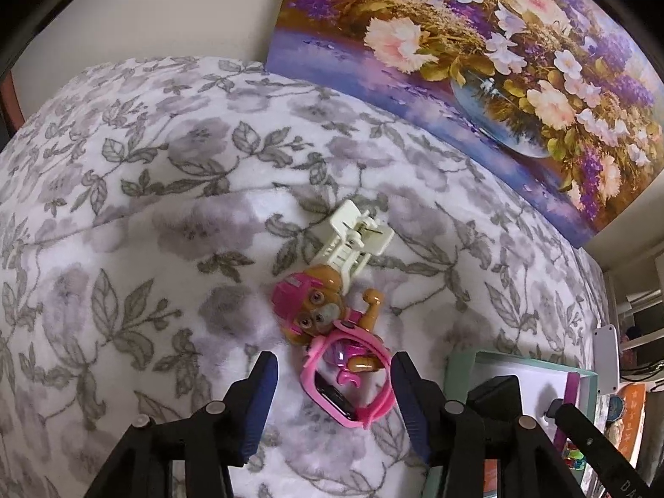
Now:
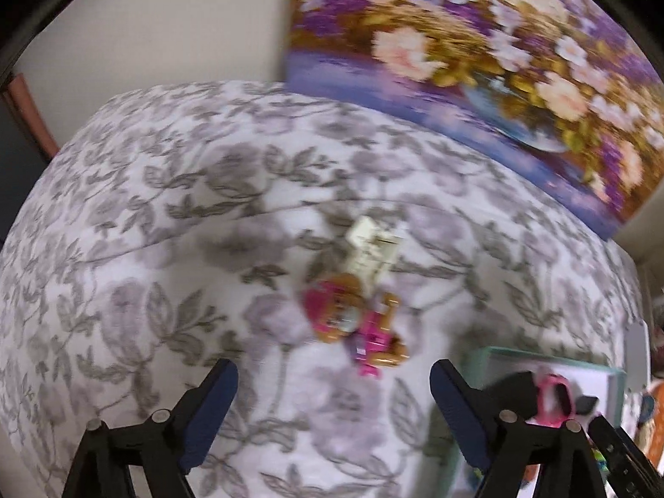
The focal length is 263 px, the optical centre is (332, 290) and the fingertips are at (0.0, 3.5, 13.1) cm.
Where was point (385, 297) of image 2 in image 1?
[364, 294]
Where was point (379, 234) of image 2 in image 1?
[365, 222]
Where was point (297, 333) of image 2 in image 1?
[262, 333]
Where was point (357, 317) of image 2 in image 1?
[333, 316]
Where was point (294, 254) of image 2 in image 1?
[261, 241]
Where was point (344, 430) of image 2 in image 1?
[319, 444]
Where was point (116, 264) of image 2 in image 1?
[62, 247]
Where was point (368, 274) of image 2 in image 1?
[347, 266]
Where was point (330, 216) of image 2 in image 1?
[304, 200]
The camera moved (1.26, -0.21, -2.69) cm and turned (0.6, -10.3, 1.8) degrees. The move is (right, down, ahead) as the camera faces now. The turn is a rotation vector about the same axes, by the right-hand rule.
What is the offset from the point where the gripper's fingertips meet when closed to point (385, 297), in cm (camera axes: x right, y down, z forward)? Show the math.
In image 1: (364, 294)
Lens distortion: small
Without the rotation = (364, 294) rotated by (-0.6, 10.3, -1.8) degrees = (414, 295)
Disparity in x = 414 - 385 = 29 px
Pixels from centre = 414 - 332 = 82 px
Depth = (focal length * move right - pixels from centre * move ahead) / disparity = (263 * 1.26 - 82 * (-2.69)) / 29 = (331.38 - (-220.58)) / 29 = 551.96 / 29 = 19.0 cm
Right of the camera = (x - centre x) * depth / focal length = (385 - 332) * 19.0 / 263 = 3.8 cm
Down from the camera = (y - centre y) * depth / focal length = (297 - 290) * 19.0 / 263 = 0.5 cm
From the fingertips = (right, down, depth) - fingertips = (3.8, 0.5, 19.0) - (0.0, 3.5, 13.1) = (3.8, -3.0, 5.9) cm
Between the fingers? no
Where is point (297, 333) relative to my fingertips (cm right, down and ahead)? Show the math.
In image 1: (262, 333)
Lens distortion: too large to triangulate
Depth ≈ 19.2 cm
Right of the camera = (x - centre x) * depth / focal length = (297 - 332) * 19.2 / 263 = -2.6 cm
Down from the camera = (y - centre y) * depth / focal length = (333 - 290) * 19.2 / 263 = 3.1 cm
From the fingertips = (right, down, depth) - fingertips = (-2.6, 3.1, 19.2) - (0.0, 3.5, 13.1) = (-2.6, -0.4, 6.1) cm
Between the fingers? no
